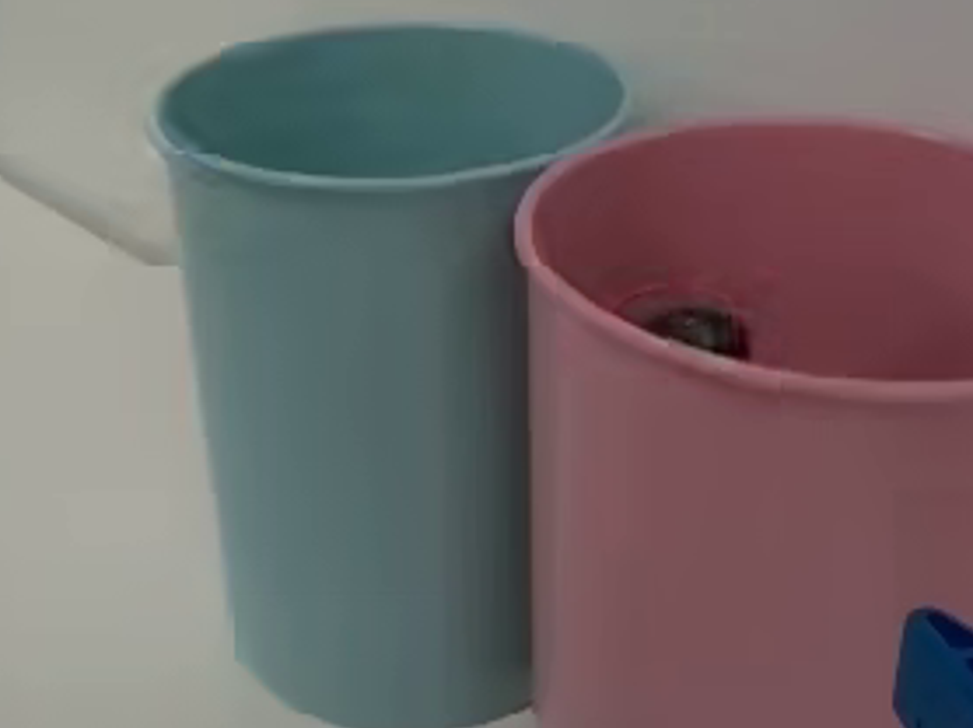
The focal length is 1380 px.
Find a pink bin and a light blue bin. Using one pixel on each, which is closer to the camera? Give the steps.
Pink bin: at (841, 652), depth ~ 32.6 cm
Light blue bin: at (376, 372), depth ~ 42.9 cm
Compare the depths: 32.6 < 42.9
Answer: pink bin
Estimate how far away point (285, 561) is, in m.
0.483
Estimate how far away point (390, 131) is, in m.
0.545
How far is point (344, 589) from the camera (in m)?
0.476
